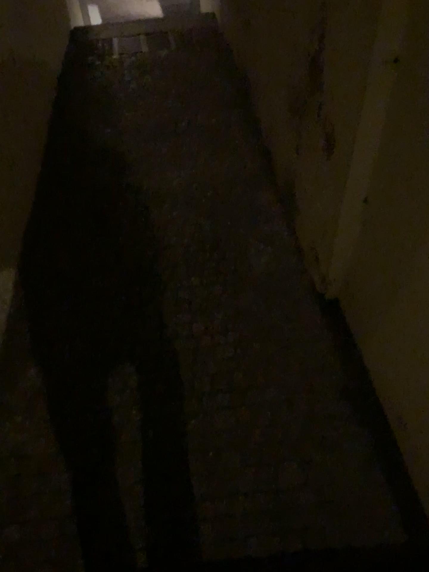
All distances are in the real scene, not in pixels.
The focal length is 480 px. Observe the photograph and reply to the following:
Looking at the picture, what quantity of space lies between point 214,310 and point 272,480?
2.33ft

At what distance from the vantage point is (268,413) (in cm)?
161

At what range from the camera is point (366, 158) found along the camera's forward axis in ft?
4.65

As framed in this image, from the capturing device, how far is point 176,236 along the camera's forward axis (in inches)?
89.0

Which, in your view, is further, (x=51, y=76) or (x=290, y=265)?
(x=51, y=76)

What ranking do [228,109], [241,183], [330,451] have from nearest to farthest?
1. [330,451]
2. [241,183]
3. [228,109]

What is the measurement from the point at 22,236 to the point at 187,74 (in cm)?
194

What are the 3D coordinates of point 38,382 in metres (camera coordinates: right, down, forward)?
(-0.64, 0.37, 1.74)

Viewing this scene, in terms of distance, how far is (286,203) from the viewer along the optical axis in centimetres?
234

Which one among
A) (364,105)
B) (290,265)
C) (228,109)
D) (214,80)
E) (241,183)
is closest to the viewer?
(364,105)

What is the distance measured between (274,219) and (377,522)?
4.52 ft

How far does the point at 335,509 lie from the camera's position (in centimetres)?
139

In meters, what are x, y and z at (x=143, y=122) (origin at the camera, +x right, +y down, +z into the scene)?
(-0.45, -1.00, 3.03)

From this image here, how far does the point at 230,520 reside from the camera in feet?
4.55

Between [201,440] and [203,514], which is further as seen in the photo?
[201,440]

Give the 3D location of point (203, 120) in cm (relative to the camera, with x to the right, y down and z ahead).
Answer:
(-6, -100, 300)

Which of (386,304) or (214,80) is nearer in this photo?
(386,304)

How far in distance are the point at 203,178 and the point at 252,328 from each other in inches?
40.6

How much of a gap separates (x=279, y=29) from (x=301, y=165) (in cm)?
62

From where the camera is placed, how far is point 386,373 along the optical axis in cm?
154

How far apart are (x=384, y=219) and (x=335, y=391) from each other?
0.62m

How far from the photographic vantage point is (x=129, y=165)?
2.70 meters

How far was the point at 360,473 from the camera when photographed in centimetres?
146
